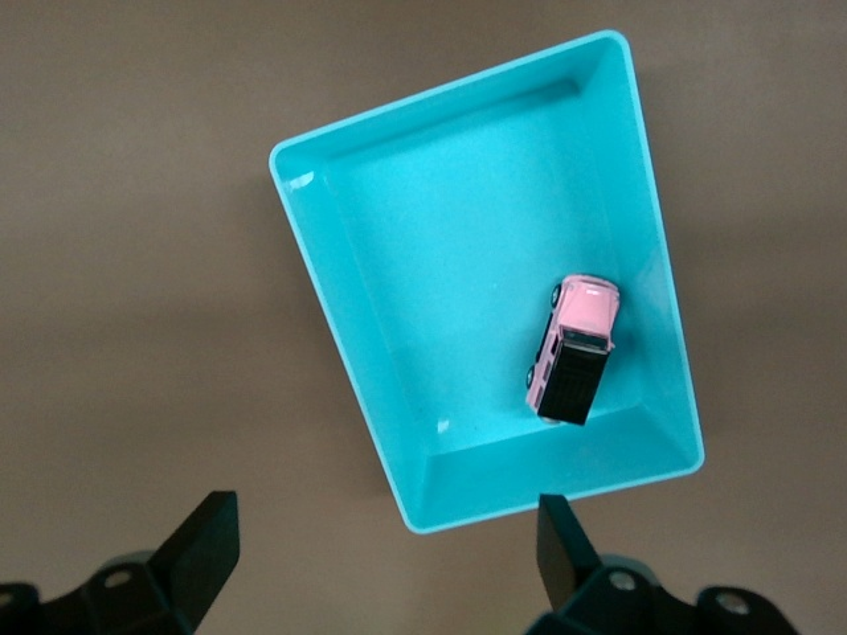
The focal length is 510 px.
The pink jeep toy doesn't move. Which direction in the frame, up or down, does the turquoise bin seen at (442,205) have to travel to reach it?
Down

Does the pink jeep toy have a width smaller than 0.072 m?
Yes

